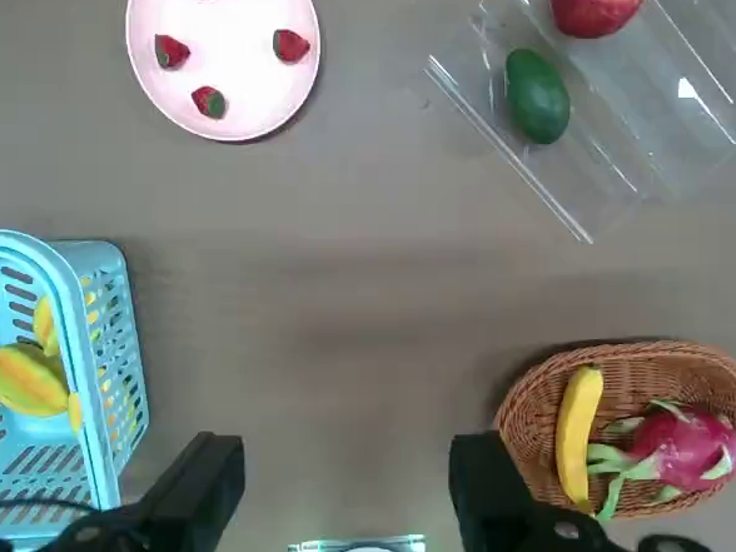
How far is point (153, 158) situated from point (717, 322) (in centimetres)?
73.6

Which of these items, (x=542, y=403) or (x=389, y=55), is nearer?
(x=389, y=55)

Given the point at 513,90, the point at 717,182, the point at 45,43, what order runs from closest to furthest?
1. the point at 513,90
2. the point at 45,43
3. the point at 717,182

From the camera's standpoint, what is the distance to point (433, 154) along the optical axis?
564mm

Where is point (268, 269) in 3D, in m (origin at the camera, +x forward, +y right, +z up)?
(0.591, -0.120, 0.007)

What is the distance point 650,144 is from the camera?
56.6 centimetres

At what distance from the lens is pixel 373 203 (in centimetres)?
57.6

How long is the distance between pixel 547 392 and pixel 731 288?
10.87 inches

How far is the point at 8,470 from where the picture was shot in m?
0.571

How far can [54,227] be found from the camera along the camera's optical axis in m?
0.572

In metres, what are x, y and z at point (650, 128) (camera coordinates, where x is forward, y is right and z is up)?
(0.562, 0.333, 0.174)

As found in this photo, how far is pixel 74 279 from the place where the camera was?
1.378 ft

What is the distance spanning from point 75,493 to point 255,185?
1.308ft

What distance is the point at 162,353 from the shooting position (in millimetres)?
613

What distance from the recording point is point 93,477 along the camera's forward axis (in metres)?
0.450

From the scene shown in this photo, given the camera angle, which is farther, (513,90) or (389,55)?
(389,55)

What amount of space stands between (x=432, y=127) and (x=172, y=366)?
0.435 metres

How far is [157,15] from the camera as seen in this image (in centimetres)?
51.5

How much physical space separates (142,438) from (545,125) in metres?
0.621

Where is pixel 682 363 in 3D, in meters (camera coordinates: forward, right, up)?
(0.599, 0.402, -0.112)

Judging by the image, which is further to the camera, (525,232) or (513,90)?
(525,232)

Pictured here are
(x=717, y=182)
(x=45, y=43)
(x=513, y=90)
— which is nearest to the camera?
(x=513, y=90)

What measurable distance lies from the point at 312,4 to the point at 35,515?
1.996 feet
